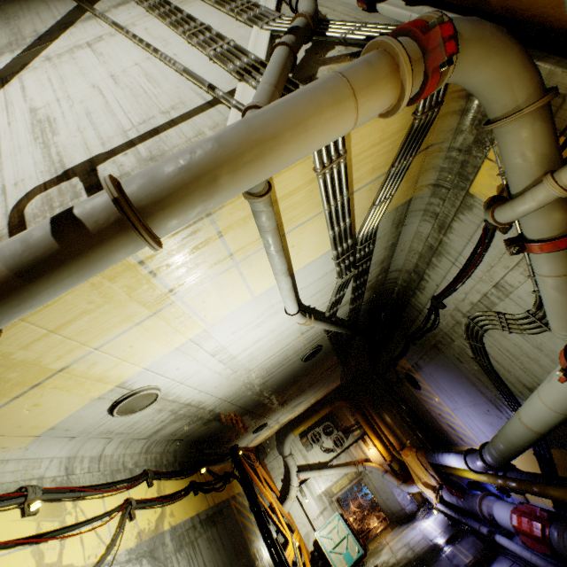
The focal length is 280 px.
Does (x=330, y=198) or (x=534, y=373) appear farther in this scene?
(x=534, y=373)

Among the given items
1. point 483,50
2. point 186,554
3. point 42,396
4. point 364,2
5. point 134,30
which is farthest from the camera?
point 186,554

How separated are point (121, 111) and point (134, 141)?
2.72ft

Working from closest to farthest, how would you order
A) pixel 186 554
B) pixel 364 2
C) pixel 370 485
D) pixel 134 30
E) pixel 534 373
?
pixel 364 2 < pixel 134 30 < pixel 534 373 < pixel 186 554 < pixel 370 485

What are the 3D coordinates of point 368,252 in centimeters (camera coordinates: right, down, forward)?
(172, -62, 577)

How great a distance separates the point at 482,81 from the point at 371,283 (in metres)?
5.16

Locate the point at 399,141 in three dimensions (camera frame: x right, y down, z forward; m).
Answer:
(1.61, -1.98, 3.95)

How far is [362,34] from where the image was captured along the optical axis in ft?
11.6

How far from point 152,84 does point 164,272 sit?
9.43 feet

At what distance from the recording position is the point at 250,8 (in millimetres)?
4566

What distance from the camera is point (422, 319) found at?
835 centimetres

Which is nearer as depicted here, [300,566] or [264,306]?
[264,306]

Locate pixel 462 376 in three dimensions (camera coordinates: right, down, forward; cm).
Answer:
(517, 269, 816)

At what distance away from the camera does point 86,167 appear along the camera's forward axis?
3287mm

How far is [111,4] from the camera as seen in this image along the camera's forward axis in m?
6.25

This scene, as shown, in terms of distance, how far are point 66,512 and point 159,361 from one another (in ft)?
8.80

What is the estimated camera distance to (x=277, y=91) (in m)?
2.90

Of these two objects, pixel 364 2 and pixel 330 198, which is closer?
pixel 330 198

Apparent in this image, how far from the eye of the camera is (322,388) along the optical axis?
51.9 feet

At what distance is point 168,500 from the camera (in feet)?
21.9

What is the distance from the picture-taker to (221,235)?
337 centimetres

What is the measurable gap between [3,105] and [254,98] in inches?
181

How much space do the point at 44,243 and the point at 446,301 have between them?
751cm
